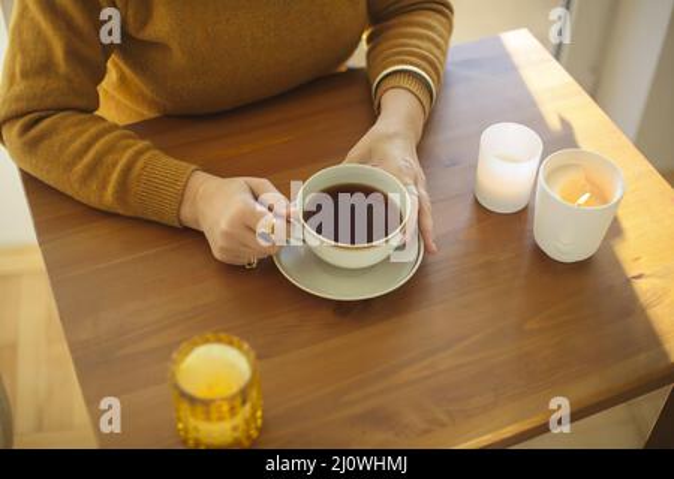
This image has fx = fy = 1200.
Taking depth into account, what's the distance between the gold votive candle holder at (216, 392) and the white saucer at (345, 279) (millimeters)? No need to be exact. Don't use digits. Two hundred five millimetres.
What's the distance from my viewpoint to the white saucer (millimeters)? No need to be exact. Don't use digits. One thousand one hundred ninety-two millimetres.
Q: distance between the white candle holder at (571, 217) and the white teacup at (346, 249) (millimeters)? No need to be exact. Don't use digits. Two hundred twenty-three millimetres.
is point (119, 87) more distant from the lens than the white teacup Yes.
